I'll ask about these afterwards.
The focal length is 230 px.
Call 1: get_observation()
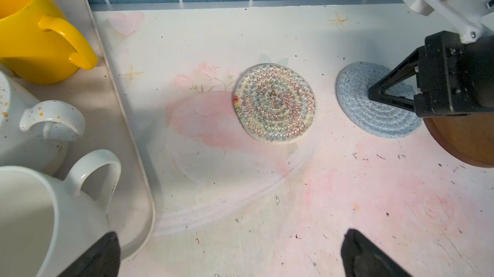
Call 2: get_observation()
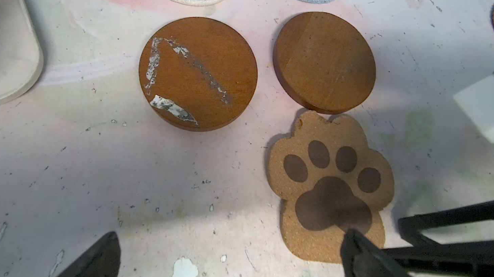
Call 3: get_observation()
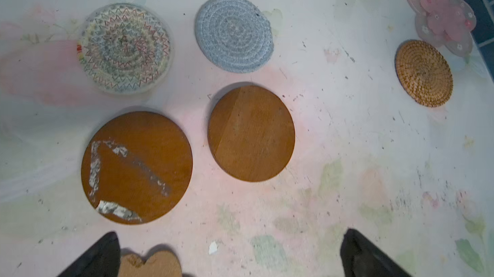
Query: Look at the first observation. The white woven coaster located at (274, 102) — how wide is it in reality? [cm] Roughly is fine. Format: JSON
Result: {"estimate_cm": 11}
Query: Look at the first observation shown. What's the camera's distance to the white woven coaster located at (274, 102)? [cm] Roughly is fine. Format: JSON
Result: {"estimate_cm": 29}
